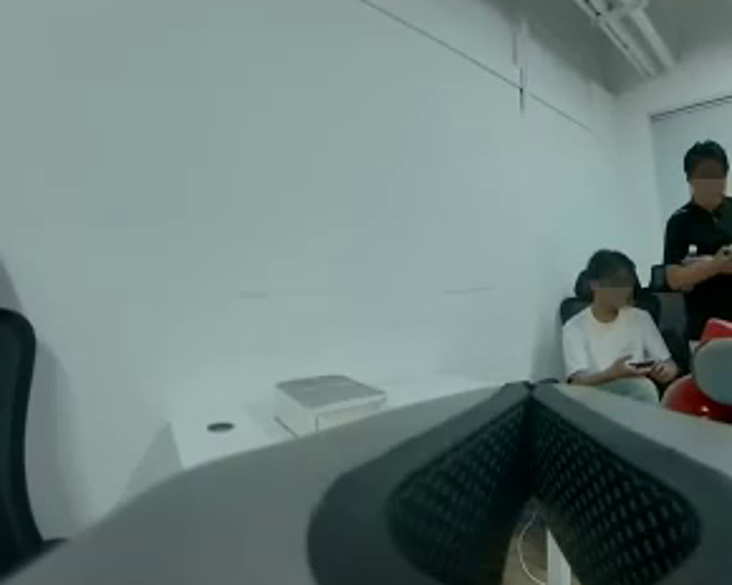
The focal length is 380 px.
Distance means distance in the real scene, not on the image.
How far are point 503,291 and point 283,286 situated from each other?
994 millimetres

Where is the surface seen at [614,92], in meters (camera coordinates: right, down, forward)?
(1.958, -1.649, 2.372)

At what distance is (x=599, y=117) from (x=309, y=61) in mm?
2274

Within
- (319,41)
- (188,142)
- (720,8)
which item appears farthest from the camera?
(720,8)

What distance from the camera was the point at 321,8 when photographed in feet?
3.859

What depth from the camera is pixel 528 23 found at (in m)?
1.796

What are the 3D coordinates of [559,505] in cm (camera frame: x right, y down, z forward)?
(4.6, 6.1, 9.2)

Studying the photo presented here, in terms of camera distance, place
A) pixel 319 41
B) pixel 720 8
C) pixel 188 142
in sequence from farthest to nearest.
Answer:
pixel 720 8
pixel 319 41
pixel 188 142

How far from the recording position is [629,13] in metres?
1.501

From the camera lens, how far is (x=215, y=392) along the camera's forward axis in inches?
43.86

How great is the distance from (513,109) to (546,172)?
0.415 meters

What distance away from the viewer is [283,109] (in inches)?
45.64

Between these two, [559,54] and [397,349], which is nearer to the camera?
[397,349]

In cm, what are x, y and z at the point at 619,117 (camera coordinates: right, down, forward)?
(196.7, -139.6, 236.1)

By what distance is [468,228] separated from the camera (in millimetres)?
1581

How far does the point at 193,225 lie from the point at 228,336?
305 millimetres

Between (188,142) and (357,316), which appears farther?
(357,316)

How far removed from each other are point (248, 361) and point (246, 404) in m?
0.121

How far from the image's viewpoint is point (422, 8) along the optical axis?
1393 mm

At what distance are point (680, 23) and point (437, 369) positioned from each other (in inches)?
125.49

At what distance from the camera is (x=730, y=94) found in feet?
5.186

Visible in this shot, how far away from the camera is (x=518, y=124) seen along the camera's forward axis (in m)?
1.747

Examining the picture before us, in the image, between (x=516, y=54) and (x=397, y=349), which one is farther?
(x=516, y=54)
